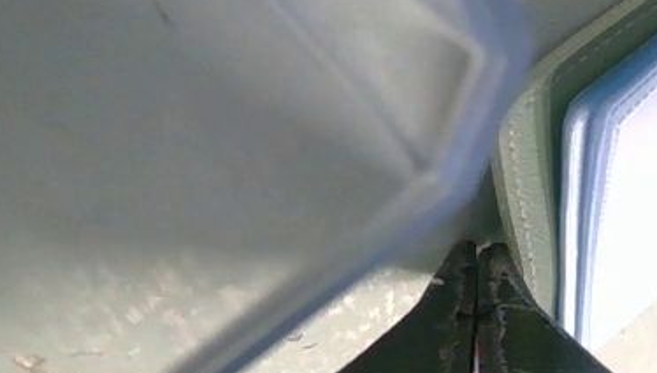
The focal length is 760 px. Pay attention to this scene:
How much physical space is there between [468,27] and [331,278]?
0.049m

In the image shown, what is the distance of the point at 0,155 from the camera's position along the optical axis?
0.093 meters

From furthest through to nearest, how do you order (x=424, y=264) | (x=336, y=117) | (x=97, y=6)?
(x=424, y=264) > (x=336, y=117) > (x=97, y=6)

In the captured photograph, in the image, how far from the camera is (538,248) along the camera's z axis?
140mm

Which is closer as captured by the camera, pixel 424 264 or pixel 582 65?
pixel 582 65

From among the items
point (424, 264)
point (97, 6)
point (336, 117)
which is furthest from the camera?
point (424, 264)

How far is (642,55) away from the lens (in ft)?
0.407

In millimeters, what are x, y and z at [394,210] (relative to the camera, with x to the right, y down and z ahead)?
(12, 4, 130)

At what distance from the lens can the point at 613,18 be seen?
0.397 feet

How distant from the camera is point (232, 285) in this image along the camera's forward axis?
12.4 centimetres

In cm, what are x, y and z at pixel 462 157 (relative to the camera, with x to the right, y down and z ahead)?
(2.3, -0.5, 12.9)

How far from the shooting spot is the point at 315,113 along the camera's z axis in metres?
0.109

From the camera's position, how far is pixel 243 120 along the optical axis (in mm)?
104

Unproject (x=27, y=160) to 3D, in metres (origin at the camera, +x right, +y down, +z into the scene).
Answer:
(-0.033, -0.003, 0.095)

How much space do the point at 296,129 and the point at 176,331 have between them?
0.126 ft

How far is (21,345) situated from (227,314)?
2.9 cm

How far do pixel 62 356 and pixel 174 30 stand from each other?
2.05 inches

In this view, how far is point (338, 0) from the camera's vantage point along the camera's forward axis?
3.88 inches

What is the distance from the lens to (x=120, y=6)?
0.087 metres

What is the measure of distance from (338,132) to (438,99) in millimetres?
17

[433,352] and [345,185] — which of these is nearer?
[433,352]

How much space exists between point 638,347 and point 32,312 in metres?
0.181
